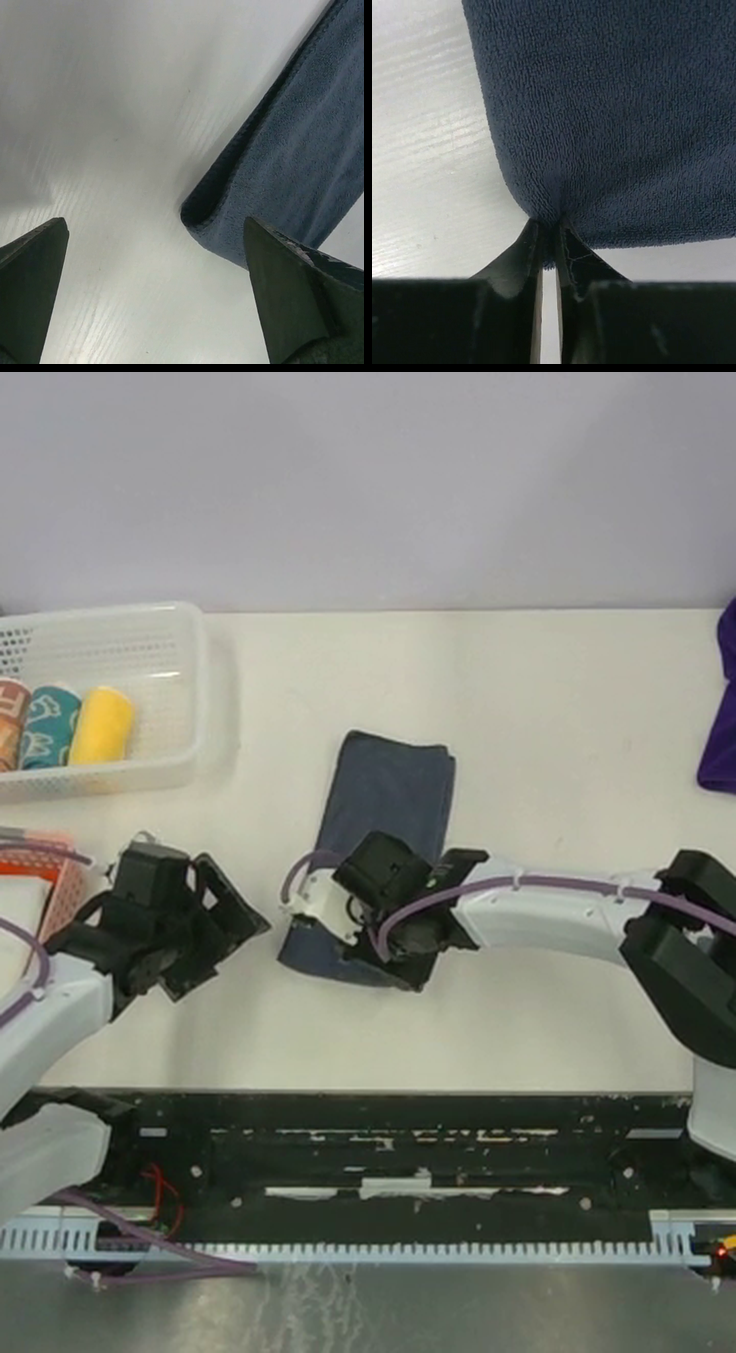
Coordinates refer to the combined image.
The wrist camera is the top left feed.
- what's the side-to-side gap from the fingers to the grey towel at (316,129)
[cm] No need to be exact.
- right by 12 cm
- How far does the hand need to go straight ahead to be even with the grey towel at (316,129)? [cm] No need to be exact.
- approximately 10 cm
